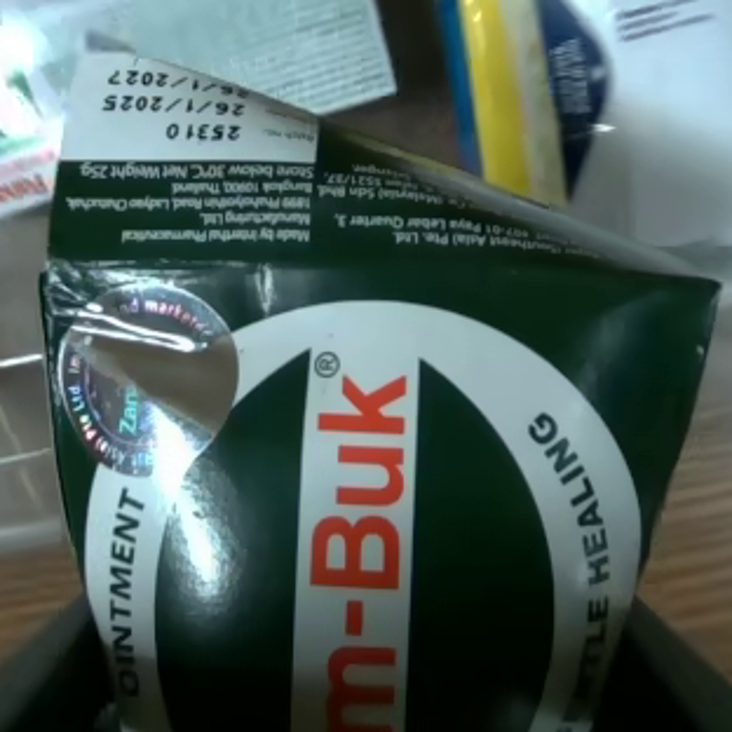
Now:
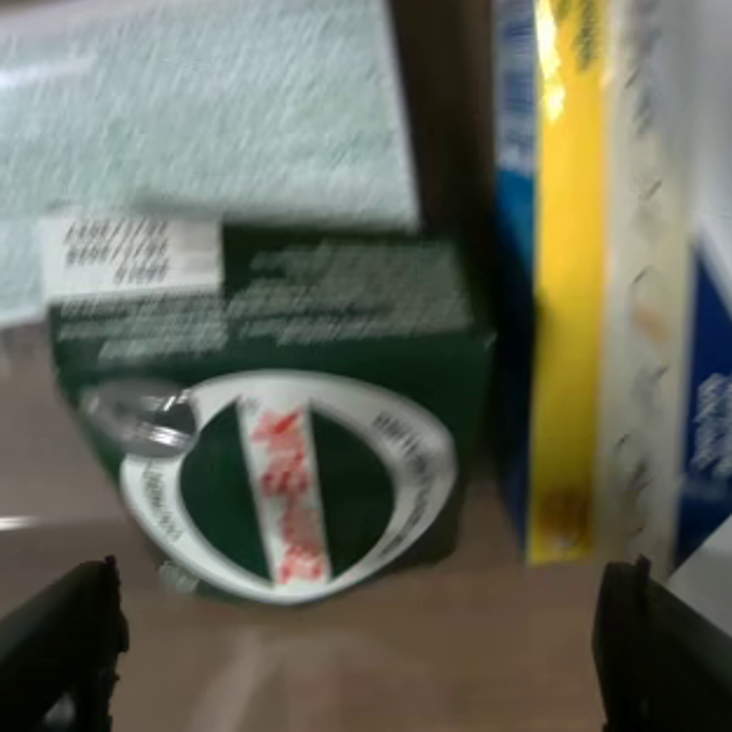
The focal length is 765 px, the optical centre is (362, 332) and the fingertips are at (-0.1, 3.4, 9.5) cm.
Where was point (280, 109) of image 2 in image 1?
out of view
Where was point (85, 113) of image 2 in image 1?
[160, 16]
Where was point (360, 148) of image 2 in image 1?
[346, 18]
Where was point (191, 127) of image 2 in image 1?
[230, 18]
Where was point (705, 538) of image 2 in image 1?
[581, 165]
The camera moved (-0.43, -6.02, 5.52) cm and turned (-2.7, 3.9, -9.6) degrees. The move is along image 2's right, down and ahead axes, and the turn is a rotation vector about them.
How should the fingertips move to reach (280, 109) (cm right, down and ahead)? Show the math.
In image 1: out of view, so can't triangulate
Depth by eye ≈ 11.9 cm
Right of the camera = (x − centre x) × depth ÷ focal length = (280 − 362) × 11.9 ÷ 765 = -1.3 cm
Down from the camera = (y − centre y) × depth ÷ focal length = (109 − 332) × 11.9 ÷ 765 = -3.5 cm
From the fingertips = (right, down, depth) − fingertips = (-1.3, -3.5, 11.9) − (-0.1, 3.4, 9.5) = (-1.2, -6.9, 2.4) cm
If I closed now, would that point be between the fingertips? no
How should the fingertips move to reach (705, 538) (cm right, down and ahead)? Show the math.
In image 1: (581, 165)
Lens distortion: small
Corrected for the turn = (581, 165) rotated by (2.7, -3.9, 9.6) degrees = (555, 165)
Disparity in y = 165 − 538 = -373 px
Pixels from centre = 165 − 332 = -167 px
Depth = (focal length × move down − pixels from centre × move ahead) ÷ disparity = (765 × (-6.02) − (-167) × 5.52) ÷ (-373) = (-4605.3 − (-921.84)) ÷ (-373) = -3683.46 ÷ (-373) = 9.9 cm
Right of the camera = (x − centre x) × depth ÷ focal length = (705 − 362) × 9.9 ÷ 765 = 4.4 cm
Down from the camera = (y − centre y) × depth ÷ focal length = (538 − 332) × 9.9 ÷ 765 = 2.7 cm
From the fingertips = (right, down, depth) − fingertips = (4.4, 2.7, 9.9) − (-0.1, 3.4, 9.5) = (4.5, -0.7, 0.4) cm
If I closed now, would that point be between the fingertips? maybe
